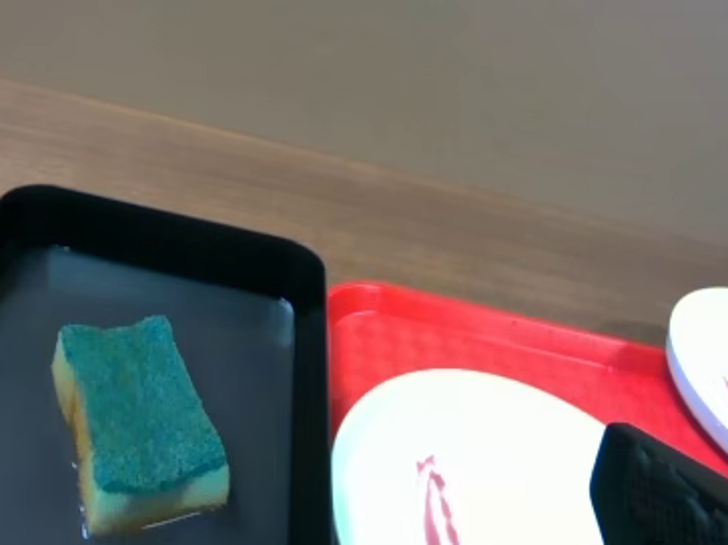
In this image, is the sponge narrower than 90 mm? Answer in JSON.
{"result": true}
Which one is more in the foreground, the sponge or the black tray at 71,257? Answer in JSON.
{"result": "sponge"}
